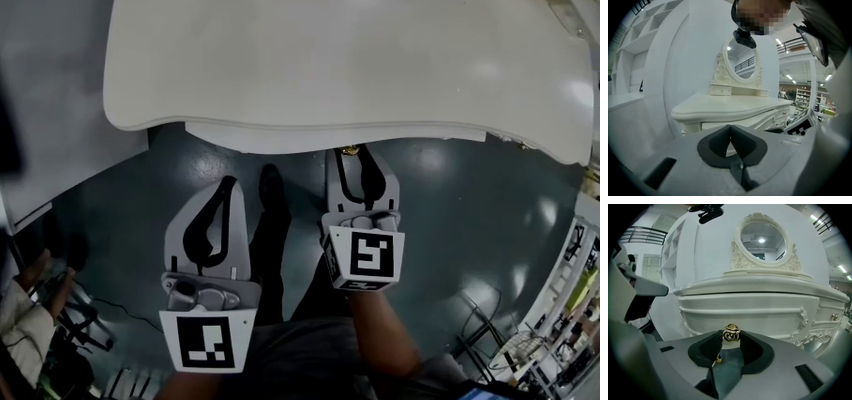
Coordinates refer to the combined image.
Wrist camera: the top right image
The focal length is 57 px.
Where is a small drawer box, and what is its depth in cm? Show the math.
Pixel: (720, 89)
Edges: (710, 89), (731, 91)
Span in pixels = sqrt((731 - 710)**2 + (91 - 89)**2) = 21 px
Actual span ~ 16.8 cm
Distance from the camera = focal length * actual span / span in pixels = 57 * 16.8 / 21 = 45.6 cm
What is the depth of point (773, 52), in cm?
82.2
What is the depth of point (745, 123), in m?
0.161
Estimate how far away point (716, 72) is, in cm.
50.3
